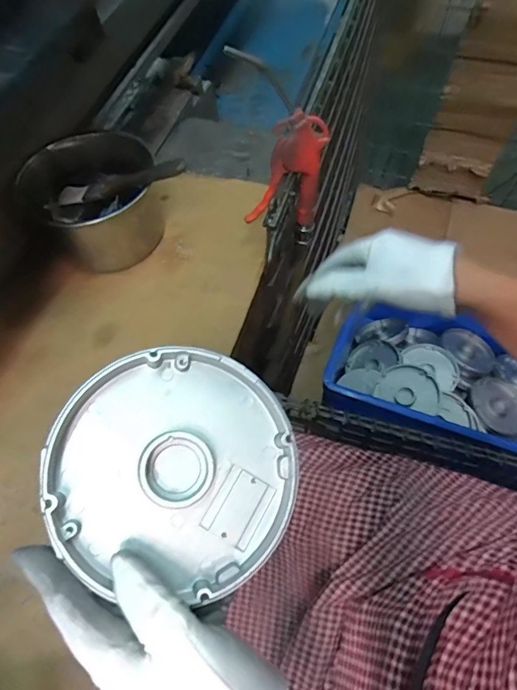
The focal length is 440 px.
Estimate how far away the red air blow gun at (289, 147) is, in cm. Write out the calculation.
Edges: (225, 44), (305, 243)
Physical size ~ 23.7 cm
Size in pixels = sqrt((305 - 225)**2 + (243 - 44)**2) = 214 px
Depth = focal length * physical size / size in pixels = 440 * 23.7 / 214 = 48.7 cm
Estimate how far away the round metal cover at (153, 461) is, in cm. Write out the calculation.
Edges: (191, 347), (191, 608)
Physical size ~ 15.3 cm
Size in pixels = 608 - 347 = 261 px
Depth = focal length * physical size / size in pixels = 440 * 15.3 / 261 = 25.8 cm
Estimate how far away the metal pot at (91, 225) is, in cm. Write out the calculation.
Edges: (19, 201), (161, 202)
Physical size ~ 16.1 cm
Size in pixels = sqrt((161 - 19)**2 + (202 - 201)**2) = 142 px
Depth = focal length * physical size / size in pixels = 440 * 16.1 / 142 = 49.9 cm
